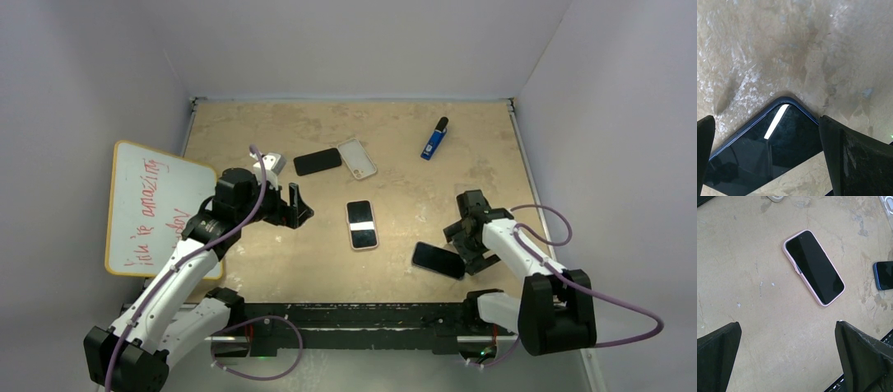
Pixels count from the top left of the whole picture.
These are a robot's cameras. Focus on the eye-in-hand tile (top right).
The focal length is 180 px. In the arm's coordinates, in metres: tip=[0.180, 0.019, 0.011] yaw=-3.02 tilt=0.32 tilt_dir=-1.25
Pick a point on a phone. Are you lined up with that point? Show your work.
Phone: at (764, 157)
Spot straight below the gripper: (767, 118)
Offset right in the picture: about -0.004 m
Offset up in the picture: about -0.049 m
Picture right, in the arm's axes = (cos(yaw), sin(yaw)) = (cos(-3.02), sin(-3.02)) = (-0.993, -0.121)
Picture up, in the arm's axes = (-sin(yaw), cos(yaw)) = (0.121, -0.993)
Move = offset right * picture right + offset up * picture up = -0.004 * (-0.993, -0.121) + (-0.049) * (0.121, -0.993) = (-0.002, 0.049) m
New position = tip + move = (0.180, 0.019) + (-0.002, 0.049) = (0.178, 0.068) m
Distance to move = sqrt((-0.002)^2 + 0.049^2) = 0.049 m
Lined up (within 0.02 m)? 0.049 >= 0.02, so no
